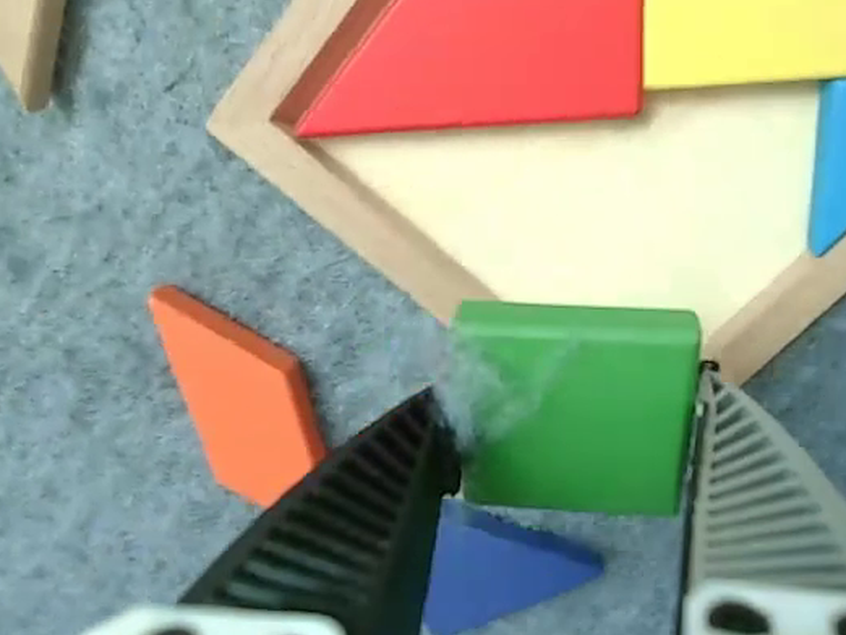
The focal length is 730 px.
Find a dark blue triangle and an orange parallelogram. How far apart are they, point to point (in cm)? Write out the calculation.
Dark blue triangle: at (490, 574), depth ≈ 17.6 cm
Orange parallelogram: at (240, 391), depth ≈ 16.5 cm
Difference across the image ≈ 7.2 cm
Depth difference = 17.6 − 16.5 = 1.1 cm
Total distance = √(difference across the image² + depth difference²) = √(7.2² + 1.1²) = 7.3 cm
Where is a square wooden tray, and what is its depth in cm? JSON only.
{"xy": [344, 219], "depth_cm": 15.1}
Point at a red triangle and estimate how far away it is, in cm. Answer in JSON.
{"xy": [506, 25], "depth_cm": 13.5}
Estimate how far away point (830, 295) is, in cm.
15.1
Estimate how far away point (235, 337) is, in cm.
16.2
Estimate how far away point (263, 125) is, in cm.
14.5
